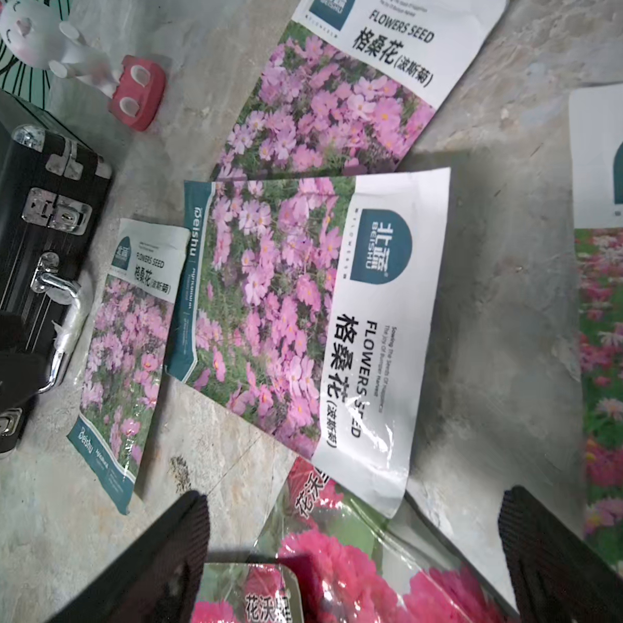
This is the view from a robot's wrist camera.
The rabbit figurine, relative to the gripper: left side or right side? Left
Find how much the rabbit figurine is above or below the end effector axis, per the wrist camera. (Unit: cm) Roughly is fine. Up by 14 centimetres
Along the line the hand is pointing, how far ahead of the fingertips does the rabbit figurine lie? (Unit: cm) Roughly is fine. 24 centimetres
